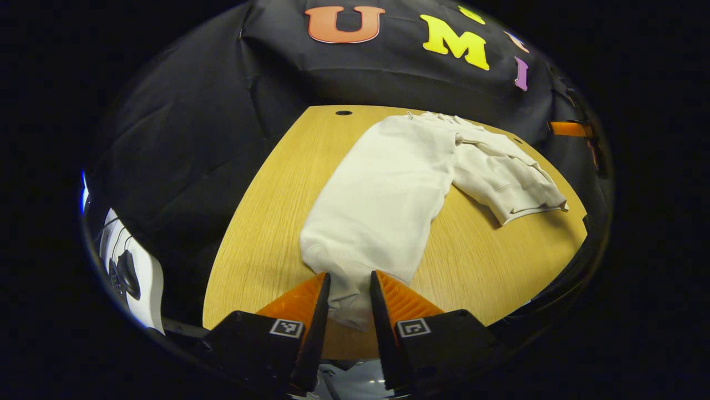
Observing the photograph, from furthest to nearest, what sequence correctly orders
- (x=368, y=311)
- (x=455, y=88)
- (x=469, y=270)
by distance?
(x=455, y=88) → (x=469, y=270) → (x=368, y=311)

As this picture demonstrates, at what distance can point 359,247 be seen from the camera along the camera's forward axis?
160mm

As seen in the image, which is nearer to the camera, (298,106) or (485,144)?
(485,144)

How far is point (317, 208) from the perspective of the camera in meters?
0.189

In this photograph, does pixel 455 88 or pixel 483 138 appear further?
pixel 455 88

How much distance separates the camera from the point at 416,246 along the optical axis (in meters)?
0.157

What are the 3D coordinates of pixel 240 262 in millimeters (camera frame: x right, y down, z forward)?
(-116, 68, 148)

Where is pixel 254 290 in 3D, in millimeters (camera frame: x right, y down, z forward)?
(-91, 90, 129)

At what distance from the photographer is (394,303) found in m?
0.092

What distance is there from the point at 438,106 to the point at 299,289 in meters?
0.816

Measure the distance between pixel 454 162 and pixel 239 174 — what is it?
720 mm

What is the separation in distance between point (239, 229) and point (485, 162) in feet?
1.404

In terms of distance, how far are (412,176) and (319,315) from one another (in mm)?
216

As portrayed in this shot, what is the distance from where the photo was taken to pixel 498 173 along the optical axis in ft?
0.787

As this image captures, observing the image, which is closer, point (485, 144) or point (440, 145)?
point (440, 145)

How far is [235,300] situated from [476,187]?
32.9cm

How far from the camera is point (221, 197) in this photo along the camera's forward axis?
558 mm

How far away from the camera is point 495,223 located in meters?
0.181

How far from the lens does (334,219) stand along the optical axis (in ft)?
0.591

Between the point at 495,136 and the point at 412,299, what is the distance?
0.654m

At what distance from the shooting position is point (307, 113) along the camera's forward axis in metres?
0.504

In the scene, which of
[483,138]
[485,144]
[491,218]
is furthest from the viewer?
[483,138]

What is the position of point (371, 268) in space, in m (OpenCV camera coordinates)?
(0.016, 0.063, 0.146)
